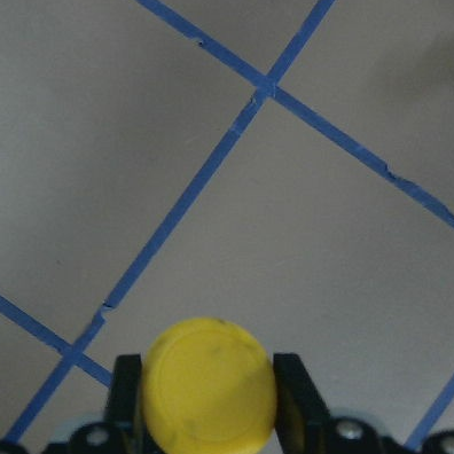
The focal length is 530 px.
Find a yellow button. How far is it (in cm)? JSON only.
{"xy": [212, 397], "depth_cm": 14.0}
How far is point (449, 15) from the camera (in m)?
0.387
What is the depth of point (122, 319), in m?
0.387
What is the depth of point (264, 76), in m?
0.387
